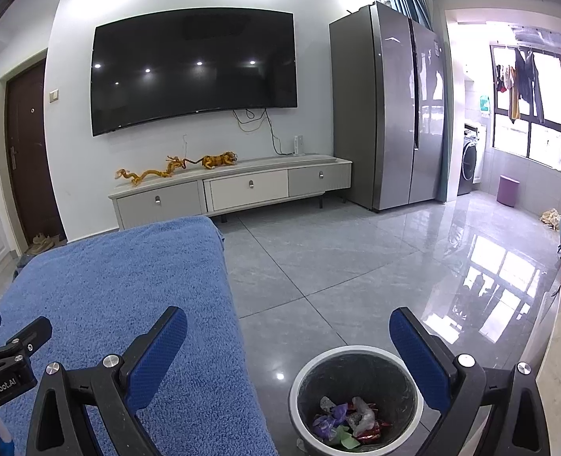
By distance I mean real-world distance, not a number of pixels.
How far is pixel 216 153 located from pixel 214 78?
589 millimetres

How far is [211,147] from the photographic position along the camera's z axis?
1724mm

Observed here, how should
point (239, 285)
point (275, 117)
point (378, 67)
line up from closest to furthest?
point (239, 285) < point (378, 67) < point (275, 117)

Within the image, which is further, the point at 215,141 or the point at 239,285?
the point at 215,141

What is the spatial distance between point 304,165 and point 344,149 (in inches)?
19.38

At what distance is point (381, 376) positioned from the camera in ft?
1.39

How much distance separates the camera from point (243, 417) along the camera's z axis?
159 millimetres

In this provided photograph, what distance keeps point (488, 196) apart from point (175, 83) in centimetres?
387.9

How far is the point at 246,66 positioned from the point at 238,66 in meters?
0.06

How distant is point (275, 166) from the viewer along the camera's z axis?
67.39 inches

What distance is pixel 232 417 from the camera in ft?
0.52

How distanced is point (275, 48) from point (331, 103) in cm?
73.6

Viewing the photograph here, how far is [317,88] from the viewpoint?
1.89 m

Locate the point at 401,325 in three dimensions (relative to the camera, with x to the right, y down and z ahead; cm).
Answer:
(5.4, 4.3, 9.2)

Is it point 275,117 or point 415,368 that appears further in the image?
point 275,117

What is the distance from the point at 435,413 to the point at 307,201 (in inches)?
74.48

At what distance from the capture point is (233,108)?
1625mm

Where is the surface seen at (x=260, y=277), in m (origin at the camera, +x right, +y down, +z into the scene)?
(-0.095, 0.237, 1.154)

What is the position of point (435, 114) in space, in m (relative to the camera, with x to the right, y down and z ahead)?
(1.408, -1.073, 1.727)

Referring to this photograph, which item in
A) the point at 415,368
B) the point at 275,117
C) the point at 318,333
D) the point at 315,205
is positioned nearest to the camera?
the point at 415,368

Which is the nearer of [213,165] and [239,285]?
[239,285]

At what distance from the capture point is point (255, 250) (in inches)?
54.77

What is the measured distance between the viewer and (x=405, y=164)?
176.8cm
